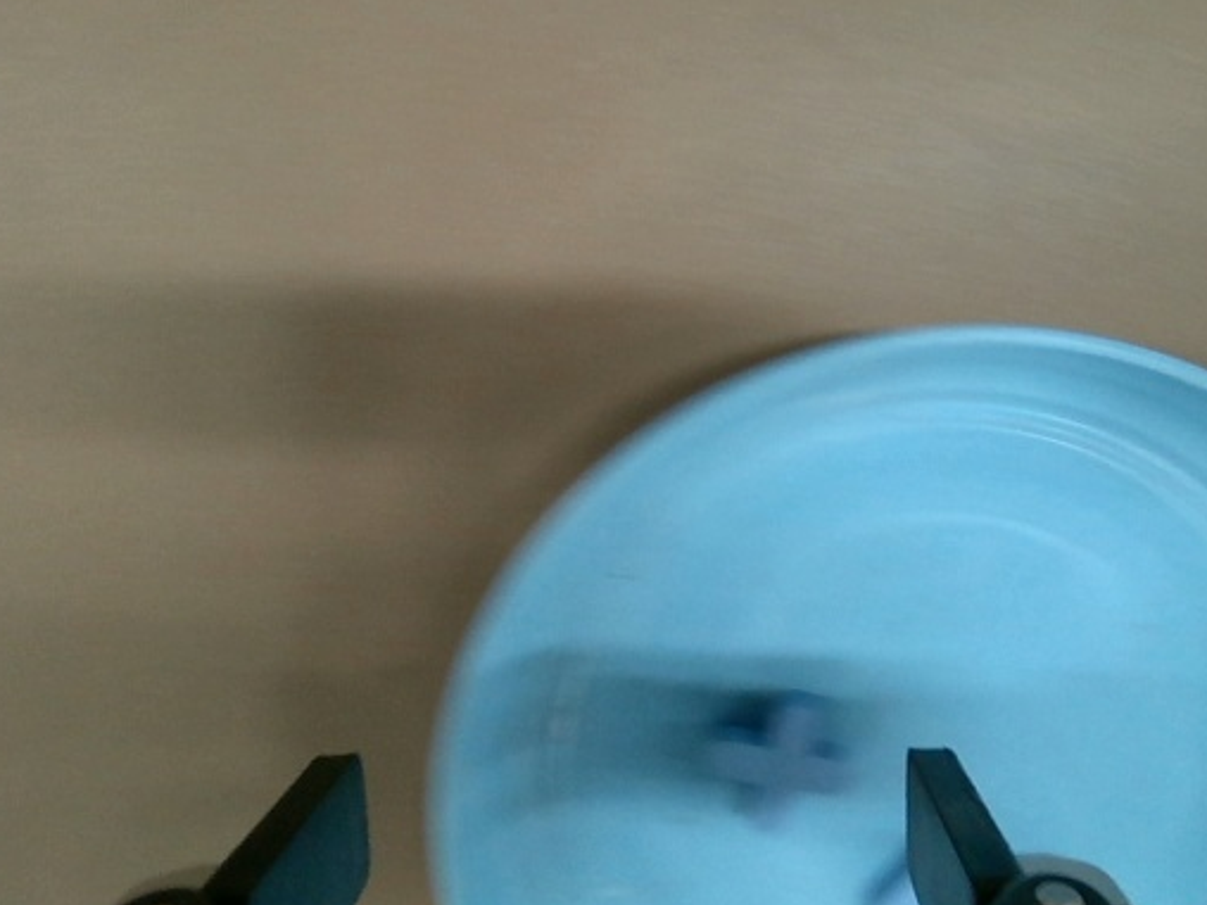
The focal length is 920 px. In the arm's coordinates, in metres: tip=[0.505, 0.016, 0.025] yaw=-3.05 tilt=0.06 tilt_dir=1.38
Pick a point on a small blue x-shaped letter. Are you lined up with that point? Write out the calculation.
Small blue x-shaped letter: pixel (775, 744)
Going straight down, the gripper lands at: (645, 703)
Offset right in the image ≈ 0.026 m
Offset up in the image ≈ -0.008 m
Image right, in the arm's axes = (cos(yaw), sin(yaw)) = (cos(-3.05), sin(-3.05)) = (-0.996, -0.091)
Image up, in the arm's axes = (-sin(yaw), cos(yaw)) = (0.091, -0.996)
Move = offset right * image right + offset up * image up = 0.026 * (-0.996, -0.091) + (-0.008) * (0.091, -0.996) = (-0.027, 0.006) m
Target = tip + move = (0.505, 0.016) + (-0.027, 0.006) = (0.478, 0.022) m
Length of the move = sqrt((-0.027)^2 + 0.006^2) = 0.028 m
Lined up (within 0.02 m)? 0.028 >= 0.02, so no
